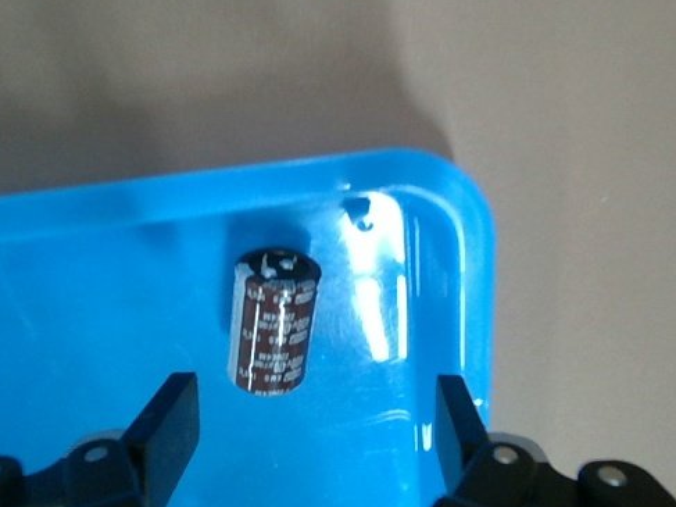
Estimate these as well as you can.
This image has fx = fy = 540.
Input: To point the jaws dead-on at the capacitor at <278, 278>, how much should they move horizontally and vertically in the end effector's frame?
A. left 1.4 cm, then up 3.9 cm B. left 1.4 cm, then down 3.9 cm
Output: A
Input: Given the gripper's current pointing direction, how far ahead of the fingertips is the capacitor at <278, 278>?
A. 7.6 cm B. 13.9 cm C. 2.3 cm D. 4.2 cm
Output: C
